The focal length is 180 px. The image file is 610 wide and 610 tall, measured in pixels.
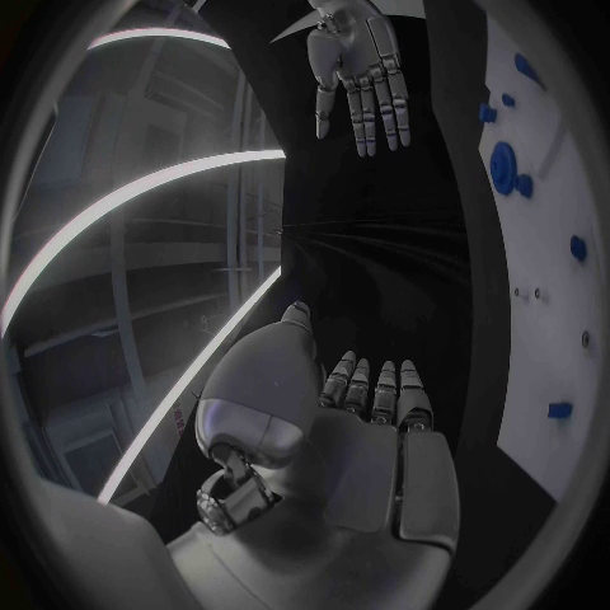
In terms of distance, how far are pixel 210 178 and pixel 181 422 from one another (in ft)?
8.891

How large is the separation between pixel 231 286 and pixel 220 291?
0.338 metres

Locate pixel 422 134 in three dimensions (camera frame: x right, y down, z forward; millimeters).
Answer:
(779, -931, 801)

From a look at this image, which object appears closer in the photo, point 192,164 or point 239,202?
point 192,164

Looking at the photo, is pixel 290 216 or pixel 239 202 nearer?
pixel 290 216

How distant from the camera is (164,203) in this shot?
5.013ft

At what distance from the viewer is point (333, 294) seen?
1033 mm

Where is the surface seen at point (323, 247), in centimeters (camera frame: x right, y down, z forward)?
(11.2, -33.2, 120.5)

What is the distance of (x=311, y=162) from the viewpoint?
130.4cm

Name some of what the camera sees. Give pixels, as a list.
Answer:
- board [559, 254]

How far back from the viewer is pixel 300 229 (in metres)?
1.366

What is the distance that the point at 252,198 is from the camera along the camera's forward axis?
8.169 feet

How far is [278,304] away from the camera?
132.1cm

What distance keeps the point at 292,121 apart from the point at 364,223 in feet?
2.880

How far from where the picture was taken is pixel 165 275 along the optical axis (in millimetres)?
1694

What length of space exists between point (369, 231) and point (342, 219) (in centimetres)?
22.4

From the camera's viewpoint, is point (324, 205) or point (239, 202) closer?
point (324, 205)

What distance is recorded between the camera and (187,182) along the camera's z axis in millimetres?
1701
